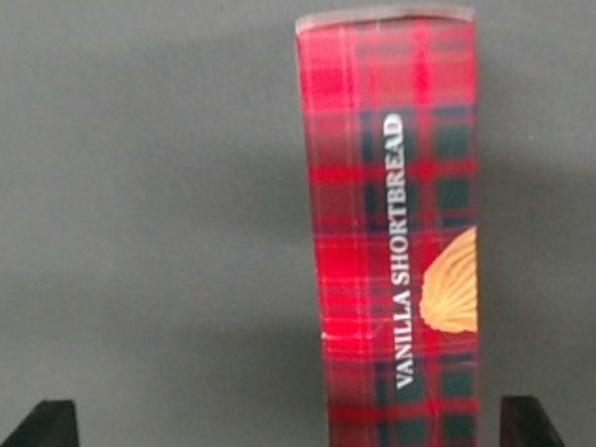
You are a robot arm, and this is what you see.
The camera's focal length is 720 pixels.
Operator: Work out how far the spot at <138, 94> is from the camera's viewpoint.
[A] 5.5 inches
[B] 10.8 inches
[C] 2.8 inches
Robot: B
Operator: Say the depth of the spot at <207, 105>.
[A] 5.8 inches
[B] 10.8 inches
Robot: B
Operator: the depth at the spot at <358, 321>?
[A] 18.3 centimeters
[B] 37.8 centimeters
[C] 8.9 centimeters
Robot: A
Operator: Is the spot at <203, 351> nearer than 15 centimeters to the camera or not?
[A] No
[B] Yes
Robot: A
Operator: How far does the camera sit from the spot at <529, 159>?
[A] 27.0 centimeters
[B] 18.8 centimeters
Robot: A
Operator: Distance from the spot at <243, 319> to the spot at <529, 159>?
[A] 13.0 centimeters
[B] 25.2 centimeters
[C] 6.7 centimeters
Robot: A
